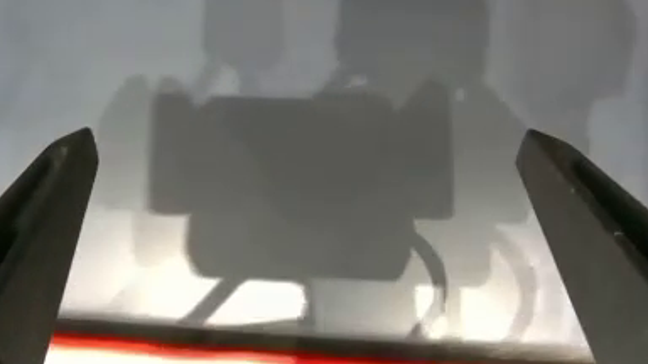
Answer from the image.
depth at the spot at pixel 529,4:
6.6 in.
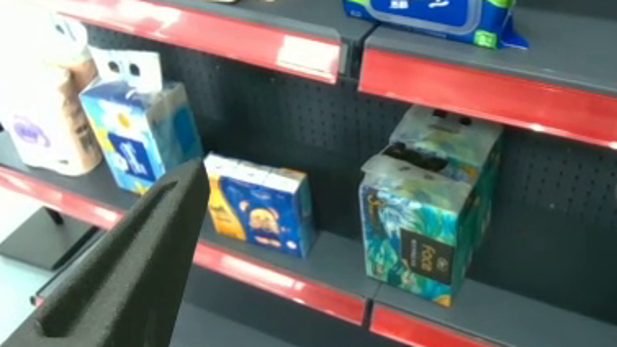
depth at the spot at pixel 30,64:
32.5 in.
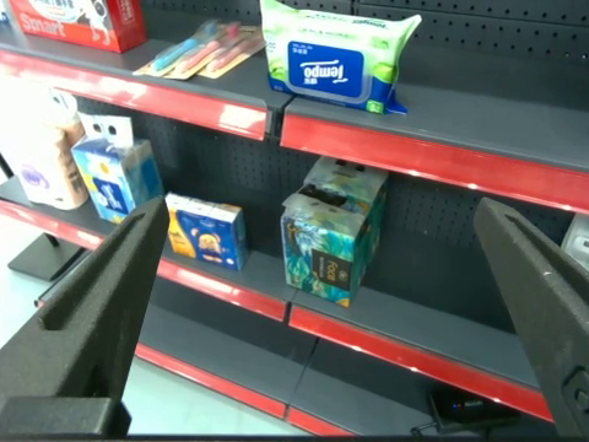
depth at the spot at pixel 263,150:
33.9 in.
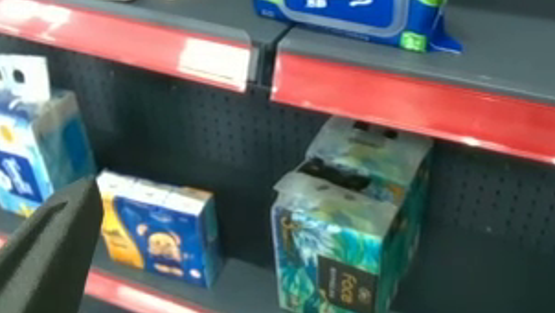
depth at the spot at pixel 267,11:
20.5 in.
